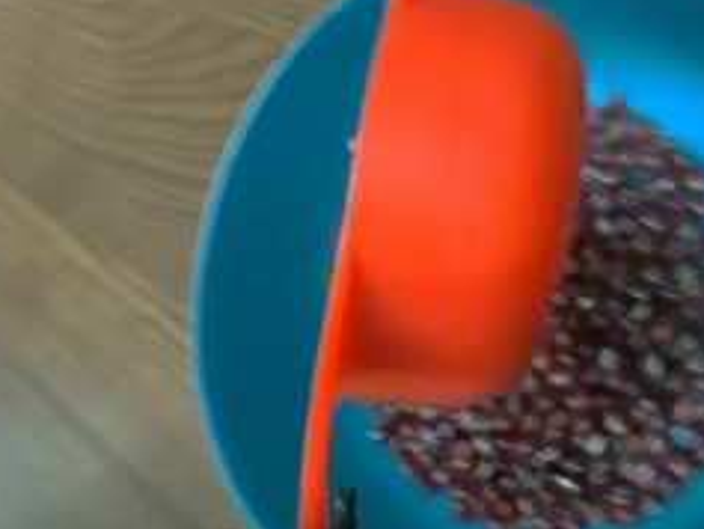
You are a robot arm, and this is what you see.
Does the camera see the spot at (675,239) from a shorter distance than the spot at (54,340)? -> yes
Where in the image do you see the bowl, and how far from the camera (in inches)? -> (283,322), 11.2 in
